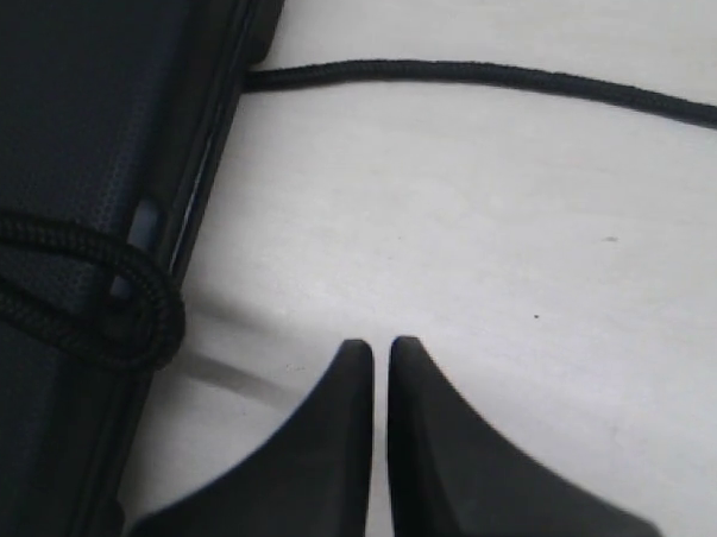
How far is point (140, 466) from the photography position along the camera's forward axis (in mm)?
184

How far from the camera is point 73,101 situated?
0.145 m

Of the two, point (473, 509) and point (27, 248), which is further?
point (27, 248)

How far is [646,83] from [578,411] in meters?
0.115

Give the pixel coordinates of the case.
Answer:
(90, 126)

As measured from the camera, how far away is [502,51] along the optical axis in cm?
20.6

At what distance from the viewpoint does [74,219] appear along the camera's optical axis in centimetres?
13.9

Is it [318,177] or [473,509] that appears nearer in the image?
[473,509]

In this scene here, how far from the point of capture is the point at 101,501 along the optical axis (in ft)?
0.530

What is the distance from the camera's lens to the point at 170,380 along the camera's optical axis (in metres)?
0.188

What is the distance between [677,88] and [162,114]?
0.563 ft

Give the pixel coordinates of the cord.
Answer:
[111, 254]

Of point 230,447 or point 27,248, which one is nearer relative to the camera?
point 27,248

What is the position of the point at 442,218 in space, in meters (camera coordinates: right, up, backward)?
(0.028, 0.017, -0.197)

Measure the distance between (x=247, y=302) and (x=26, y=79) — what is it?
88 mm

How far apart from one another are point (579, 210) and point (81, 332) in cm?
15.4

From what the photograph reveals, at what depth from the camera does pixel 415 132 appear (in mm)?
202

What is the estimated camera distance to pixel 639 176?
0.198 metres

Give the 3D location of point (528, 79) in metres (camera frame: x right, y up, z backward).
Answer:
(0.059, 0.065, -0.200)
